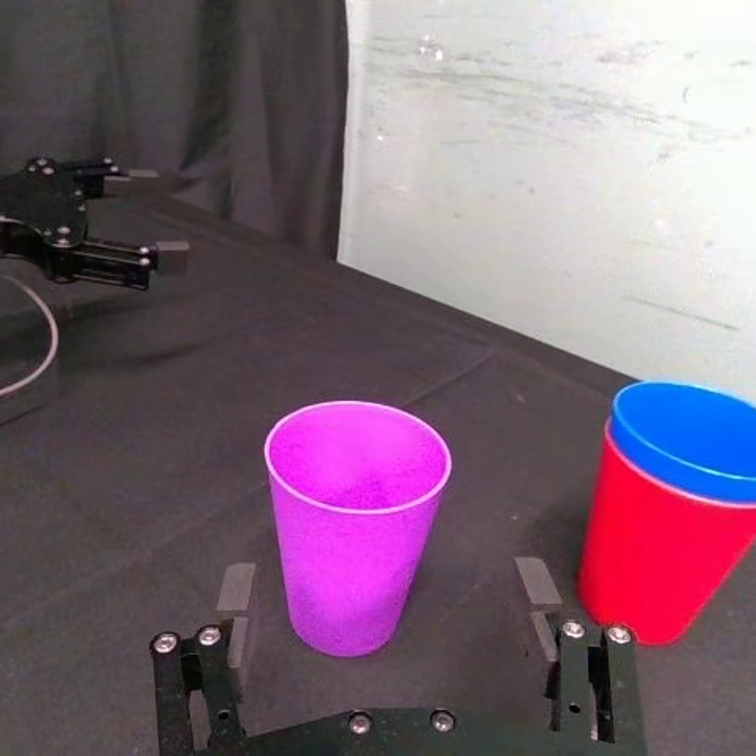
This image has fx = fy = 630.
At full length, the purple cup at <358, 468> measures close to 93 millimeters.
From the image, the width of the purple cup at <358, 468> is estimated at 53 millimeters.
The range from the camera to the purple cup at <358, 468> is 252 millimeters.
